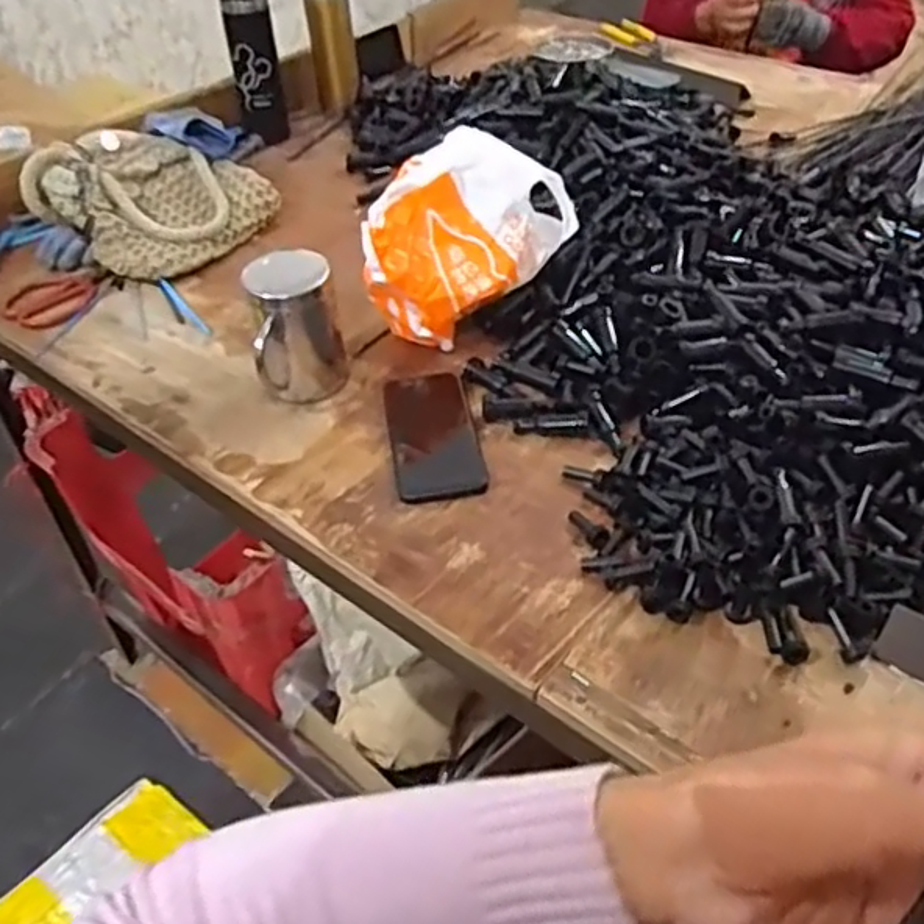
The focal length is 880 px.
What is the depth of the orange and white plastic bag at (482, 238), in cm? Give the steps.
Edge pixels: (387, 325), (558, 174)
Physical span ≈ 21.8 cm
Apparent span = sqrt((558 - 387)^2 + (325 - 174)^2) = 228 px
Depth = focal length * physical span / apparent span = 880 * 21.8 / 228 = 84.1 cm
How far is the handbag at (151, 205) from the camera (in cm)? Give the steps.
Edge pixels: (27, 157), (252, 238)
Physical span ≈ 28.1 cm
Apparent span = sqrt((252 - 27)^2 + (238 - 157)^2) = 239 px
Depth = focal length * physical span / apparent span = 880 * 28.1 / 239 = 103.5 cm
